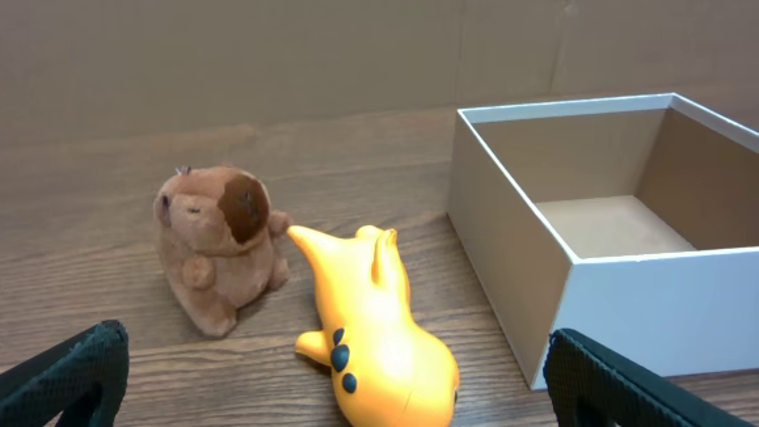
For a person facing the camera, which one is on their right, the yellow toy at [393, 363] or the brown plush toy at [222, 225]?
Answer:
the brown plush toy
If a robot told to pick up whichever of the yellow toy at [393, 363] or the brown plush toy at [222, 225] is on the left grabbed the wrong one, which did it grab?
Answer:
the yellow toy
